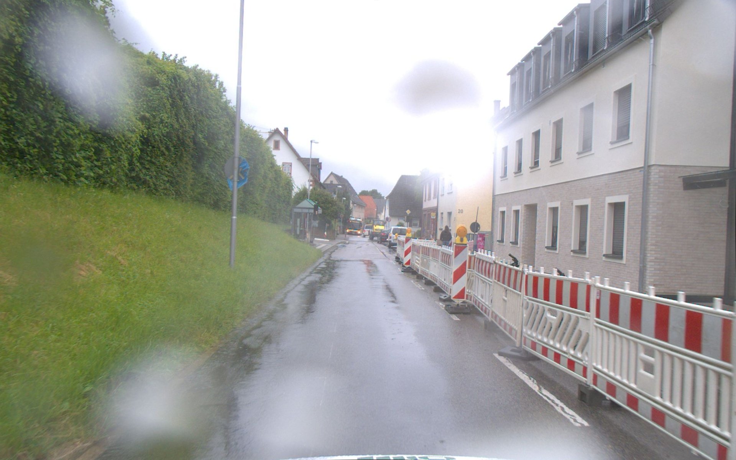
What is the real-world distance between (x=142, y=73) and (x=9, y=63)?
7271 mm

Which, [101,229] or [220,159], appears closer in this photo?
[101,229]

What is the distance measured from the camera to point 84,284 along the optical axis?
289 inches

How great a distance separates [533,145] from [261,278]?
14512 mm

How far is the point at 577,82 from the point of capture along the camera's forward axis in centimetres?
1973

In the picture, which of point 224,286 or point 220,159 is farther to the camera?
point 220,159

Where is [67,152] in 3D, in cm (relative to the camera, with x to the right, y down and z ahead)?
(-601, -137, 1214)

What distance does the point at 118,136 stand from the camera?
46.3 ft

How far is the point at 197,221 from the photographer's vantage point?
58.6 ft

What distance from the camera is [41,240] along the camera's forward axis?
7732 mm

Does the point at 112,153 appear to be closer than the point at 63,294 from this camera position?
No

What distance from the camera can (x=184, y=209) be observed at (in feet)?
60.4

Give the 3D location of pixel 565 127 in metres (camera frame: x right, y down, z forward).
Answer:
(6.35, -3.13, 20.49)

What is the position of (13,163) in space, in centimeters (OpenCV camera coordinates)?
(-619, -103, 1063)

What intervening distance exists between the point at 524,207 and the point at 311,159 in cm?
5109

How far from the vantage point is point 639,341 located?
497 centimetres

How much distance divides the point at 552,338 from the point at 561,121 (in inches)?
623

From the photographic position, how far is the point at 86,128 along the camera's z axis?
12520 mm

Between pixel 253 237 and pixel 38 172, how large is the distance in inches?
458

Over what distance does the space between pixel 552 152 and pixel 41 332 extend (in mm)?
19042

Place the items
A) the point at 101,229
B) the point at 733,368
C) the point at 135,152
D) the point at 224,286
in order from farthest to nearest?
the point at 135,152, the point at 224,286, the point at 101,229, the point at 733,368

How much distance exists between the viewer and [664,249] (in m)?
14.2

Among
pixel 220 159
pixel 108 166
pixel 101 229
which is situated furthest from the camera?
pixel 220 159
